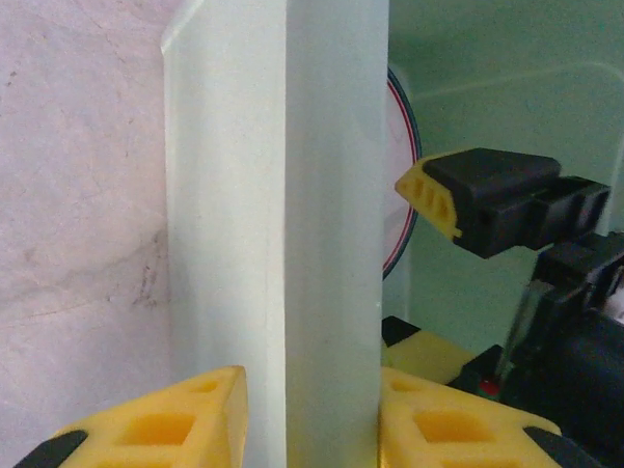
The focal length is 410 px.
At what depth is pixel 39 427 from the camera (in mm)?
203

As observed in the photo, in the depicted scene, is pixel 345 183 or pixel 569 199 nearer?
pixel 345 183

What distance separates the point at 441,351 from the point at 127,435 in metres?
0.211

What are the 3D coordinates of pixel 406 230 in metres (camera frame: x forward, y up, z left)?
(0.300, 0.002, -0.069)

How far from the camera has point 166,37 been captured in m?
0.210

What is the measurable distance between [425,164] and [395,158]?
119mm

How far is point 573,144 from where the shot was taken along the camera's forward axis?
25.2 cm

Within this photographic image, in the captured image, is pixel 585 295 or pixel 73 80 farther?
pixel 73 80

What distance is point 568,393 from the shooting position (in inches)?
5.78

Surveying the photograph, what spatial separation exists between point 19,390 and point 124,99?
159 millimetres

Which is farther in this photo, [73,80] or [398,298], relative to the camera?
[398,298]

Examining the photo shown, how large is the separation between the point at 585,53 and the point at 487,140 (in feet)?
0.243

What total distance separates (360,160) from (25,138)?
0.643 feet

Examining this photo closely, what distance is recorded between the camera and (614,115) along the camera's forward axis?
235mm

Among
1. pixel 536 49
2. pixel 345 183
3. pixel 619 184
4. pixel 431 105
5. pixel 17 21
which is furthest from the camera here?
pixel 431 105

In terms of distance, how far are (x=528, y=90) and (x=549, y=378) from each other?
19.5cm

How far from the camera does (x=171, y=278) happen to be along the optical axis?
0.750 feet

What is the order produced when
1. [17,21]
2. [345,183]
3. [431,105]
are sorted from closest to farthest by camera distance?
[345,183]
[17,21]
[431,105]

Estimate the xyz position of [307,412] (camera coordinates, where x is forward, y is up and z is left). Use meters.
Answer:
(0.068, -0.030, 0.001)

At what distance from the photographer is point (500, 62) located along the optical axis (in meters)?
0.276

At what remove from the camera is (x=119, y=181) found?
217mm

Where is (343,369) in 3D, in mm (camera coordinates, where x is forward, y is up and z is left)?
(69, -23, -5)

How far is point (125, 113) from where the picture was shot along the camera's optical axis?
0.216 m
